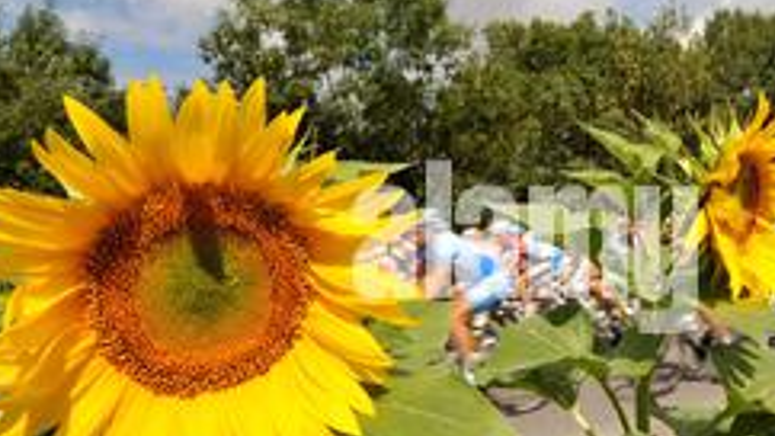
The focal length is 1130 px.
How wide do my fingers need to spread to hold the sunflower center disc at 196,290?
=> To fit around the sunflower center disc at 196,290, the fingers should spread 106 millimetres.
